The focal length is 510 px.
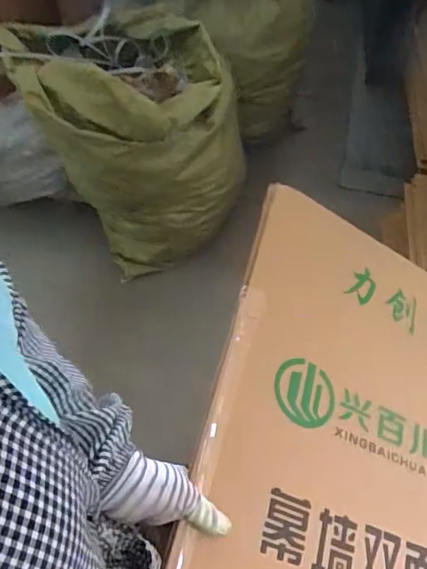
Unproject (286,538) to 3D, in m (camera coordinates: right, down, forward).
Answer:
(0.081, 0.283, 0.568)

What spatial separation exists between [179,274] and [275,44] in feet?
2.851

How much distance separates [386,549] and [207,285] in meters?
1.346

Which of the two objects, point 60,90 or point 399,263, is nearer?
point 399,263

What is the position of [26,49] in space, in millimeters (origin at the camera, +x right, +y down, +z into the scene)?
(-579, -727, 1603)

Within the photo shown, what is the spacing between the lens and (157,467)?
51.0 cm

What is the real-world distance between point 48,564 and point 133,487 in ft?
0.788

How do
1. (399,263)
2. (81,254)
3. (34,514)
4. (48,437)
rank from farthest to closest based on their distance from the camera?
(81,254)
(399,263)
(48,437)
(34,514)

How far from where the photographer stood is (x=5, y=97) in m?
1.860

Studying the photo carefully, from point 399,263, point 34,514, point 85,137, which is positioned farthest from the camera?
point 85,137

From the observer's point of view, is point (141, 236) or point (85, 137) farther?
point (141, 236)

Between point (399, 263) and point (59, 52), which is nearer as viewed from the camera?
point (399, 263)

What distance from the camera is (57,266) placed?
1.976 metres

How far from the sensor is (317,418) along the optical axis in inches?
25.31

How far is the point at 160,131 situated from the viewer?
144.4 cm

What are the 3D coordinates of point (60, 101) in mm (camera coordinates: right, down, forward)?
(-438, -524, 1482)

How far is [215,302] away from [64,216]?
0.670 metres

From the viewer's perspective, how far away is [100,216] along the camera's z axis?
173.6cm

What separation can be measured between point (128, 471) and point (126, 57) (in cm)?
147.1

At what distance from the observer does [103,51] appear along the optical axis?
1688mm

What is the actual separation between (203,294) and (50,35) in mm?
1011

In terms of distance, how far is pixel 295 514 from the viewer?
1.916 ft

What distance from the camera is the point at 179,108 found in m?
1.402
